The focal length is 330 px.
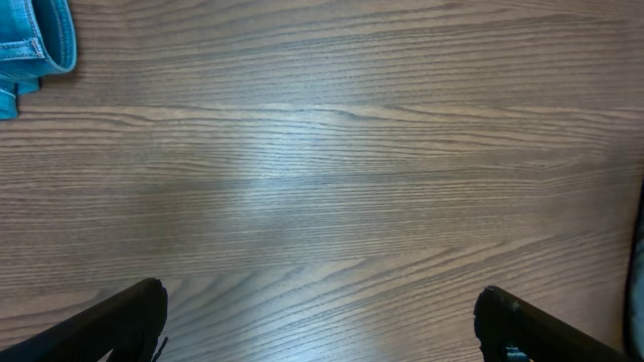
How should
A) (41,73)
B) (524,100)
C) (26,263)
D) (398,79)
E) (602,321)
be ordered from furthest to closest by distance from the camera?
1. (602,321)
2. (524,100)
3. (398,79)
4. (26,263)
5. (41,73)

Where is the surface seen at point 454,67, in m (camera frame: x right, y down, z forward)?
(0.152, -0.132, 0.377)

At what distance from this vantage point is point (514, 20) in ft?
1.305

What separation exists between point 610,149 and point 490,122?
7.84 inches

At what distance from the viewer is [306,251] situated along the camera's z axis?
1.101 ft

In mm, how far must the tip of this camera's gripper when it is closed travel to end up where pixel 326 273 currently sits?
254

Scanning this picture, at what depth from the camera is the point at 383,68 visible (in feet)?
1.163

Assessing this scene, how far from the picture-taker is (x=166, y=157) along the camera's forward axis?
0.300 meters

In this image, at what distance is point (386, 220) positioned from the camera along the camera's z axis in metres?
0.358

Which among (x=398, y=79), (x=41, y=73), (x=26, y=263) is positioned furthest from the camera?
(x=398, y=79)

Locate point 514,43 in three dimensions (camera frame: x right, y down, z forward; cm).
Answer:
(23.6, -17.0, 39.8)

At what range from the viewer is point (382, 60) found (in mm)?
354

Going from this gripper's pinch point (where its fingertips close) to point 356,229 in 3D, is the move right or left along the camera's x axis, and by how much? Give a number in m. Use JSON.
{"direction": "right", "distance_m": 0.037}

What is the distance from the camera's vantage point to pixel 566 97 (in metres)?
0.420

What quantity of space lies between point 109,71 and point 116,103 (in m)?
0.028

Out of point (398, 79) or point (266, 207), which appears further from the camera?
point (398, 79)

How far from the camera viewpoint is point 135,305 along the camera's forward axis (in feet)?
0.263

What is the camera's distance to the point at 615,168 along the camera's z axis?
445 mm

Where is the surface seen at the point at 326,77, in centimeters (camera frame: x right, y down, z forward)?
(0.3, -10.7, 33.8)

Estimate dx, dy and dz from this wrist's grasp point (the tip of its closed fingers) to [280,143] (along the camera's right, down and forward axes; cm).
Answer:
(-4.2, -7.2, 23.2)

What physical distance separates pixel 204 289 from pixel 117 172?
13.3cm

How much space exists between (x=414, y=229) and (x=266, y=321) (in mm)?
185

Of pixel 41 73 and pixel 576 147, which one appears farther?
pixel 576 147

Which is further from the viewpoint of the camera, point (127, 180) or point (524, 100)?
point (524, 100)

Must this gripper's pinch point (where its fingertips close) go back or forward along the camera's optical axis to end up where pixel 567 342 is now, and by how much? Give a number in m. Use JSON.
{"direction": "back", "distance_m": 0.033}

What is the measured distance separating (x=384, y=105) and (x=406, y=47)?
2.76 inches

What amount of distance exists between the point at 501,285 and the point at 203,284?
0.347m
